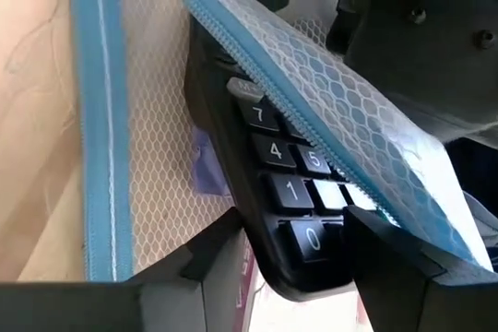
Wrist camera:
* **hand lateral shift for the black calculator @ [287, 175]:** left 0.4cm
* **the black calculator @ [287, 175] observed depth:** 10.1cm
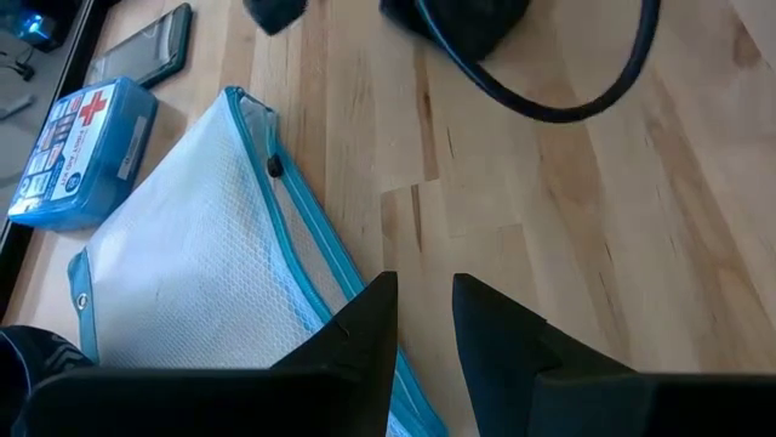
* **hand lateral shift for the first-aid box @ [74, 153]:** left 33.2cm
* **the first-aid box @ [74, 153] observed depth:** 39.4cm
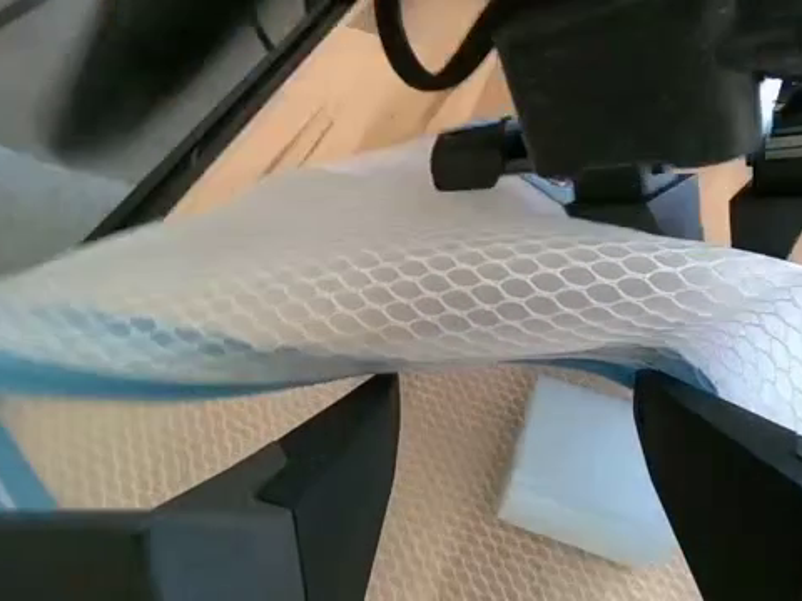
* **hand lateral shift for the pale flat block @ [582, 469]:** right 2.5cm
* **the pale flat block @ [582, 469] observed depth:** 17.6cm
